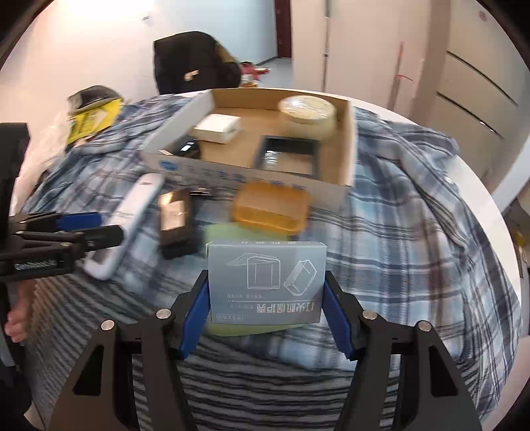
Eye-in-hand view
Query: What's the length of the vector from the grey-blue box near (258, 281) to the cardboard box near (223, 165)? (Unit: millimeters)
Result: 119 millimeters
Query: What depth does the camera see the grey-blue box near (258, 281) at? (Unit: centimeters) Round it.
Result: 10 centimeters
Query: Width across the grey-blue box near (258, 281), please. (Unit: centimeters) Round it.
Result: 6 centimeters
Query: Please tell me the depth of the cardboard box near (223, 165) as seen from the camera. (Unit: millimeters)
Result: 181 millimeters
